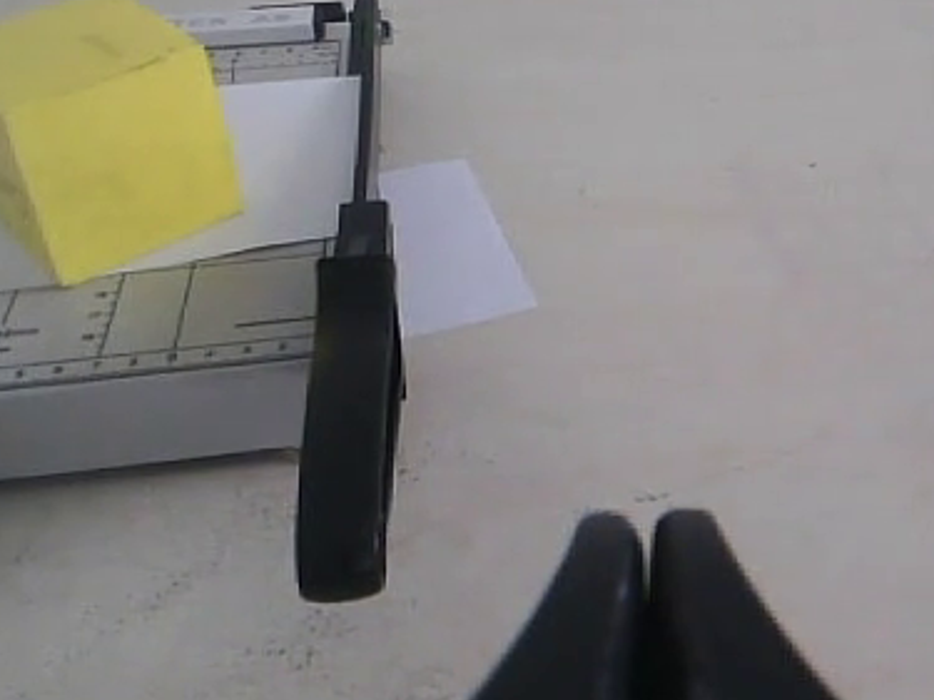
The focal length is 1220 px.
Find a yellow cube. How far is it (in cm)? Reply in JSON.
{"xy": [85, 100], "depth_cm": 35.4}
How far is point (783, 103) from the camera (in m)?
0.55
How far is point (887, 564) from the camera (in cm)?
33.9
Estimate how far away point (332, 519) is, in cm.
26.7
